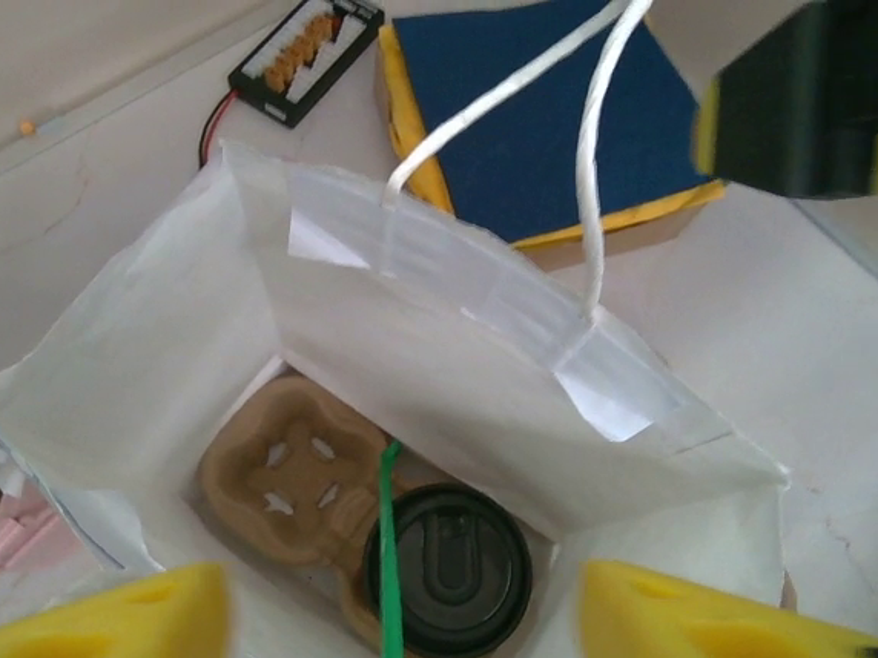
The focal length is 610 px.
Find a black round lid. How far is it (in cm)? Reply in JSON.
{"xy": [464, 563], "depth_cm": 30.6}
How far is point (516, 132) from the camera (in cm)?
44.8
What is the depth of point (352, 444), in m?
0.402
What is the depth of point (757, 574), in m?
0.170
